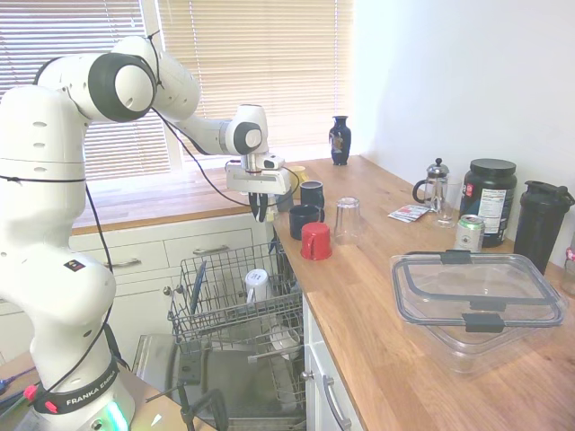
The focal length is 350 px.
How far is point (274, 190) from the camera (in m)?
1.040
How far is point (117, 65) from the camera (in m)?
0.525
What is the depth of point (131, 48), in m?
0.617
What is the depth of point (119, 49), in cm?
62.0
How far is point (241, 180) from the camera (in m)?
1.071
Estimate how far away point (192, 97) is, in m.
0.723
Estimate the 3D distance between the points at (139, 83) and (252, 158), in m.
0.475
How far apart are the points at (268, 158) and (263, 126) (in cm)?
9.0
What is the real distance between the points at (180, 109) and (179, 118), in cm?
4.0
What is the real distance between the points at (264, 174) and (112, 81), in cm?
55.2
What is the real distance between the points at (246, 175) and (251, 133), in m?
0.171
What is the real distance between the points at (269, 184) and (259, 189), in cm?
4.0
